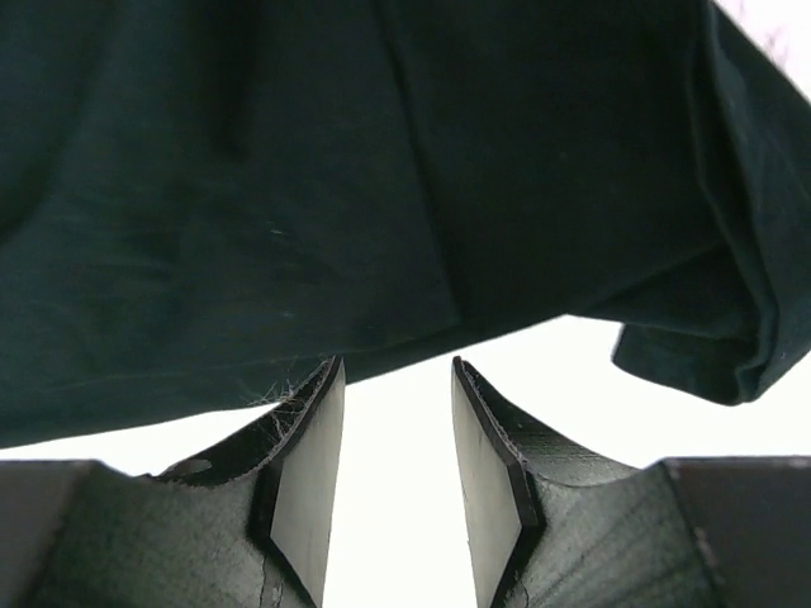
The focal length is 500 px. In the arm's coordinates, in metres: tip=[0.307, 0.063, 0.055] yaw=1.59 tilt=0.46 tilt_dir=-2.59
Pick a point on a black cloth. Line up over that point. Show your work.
Black cloth: at (251, 189)
Spot straight below the gripper: (417, 328)
Gap right in the image ≈ -0.057 m
Gap up in the image ≈ 0.045 m
Image right, in the arm's axes = (cos(yaw), sin(yaw)) = (cos(1.59), sin(1.59)) = (-0.019, 1.000)
Image up, in the arm's axes = (-sin(yaw), cos(yaw)) = (-1.000, -0.019)
Move = gap right · image right + gap up · image up = -0.057 · (-0.019, 1.000) + 0.045 · (-1.000, -0.019) = (-0.044, -0.058) m
Target = tip + move = (0.307, 0.063) + (-0.044, -0.058) = (0.263, 0.005) m
Distance to move = √((-0.044)² + (-0.058)²) = 0.073 m
Lined up to begin with (within 0.02 m)? 0.073 ≥ 0.02, so no
